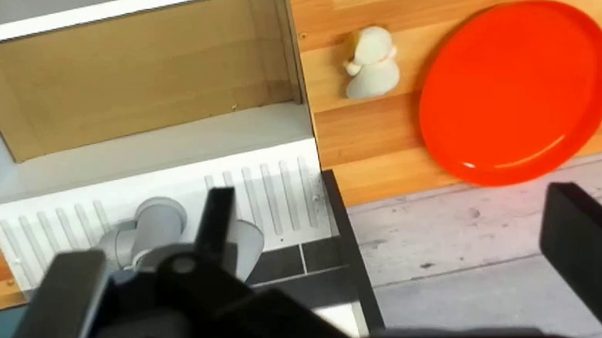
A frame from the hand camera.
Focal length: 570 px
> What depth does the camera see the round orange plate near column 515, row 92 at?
54.6 cm.
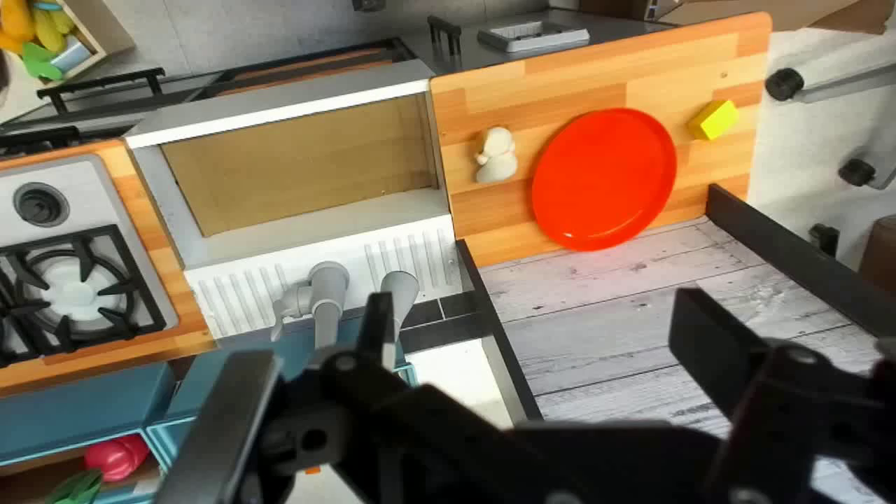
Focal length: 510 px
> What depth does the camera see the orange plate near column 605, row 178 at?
64.4 cm.
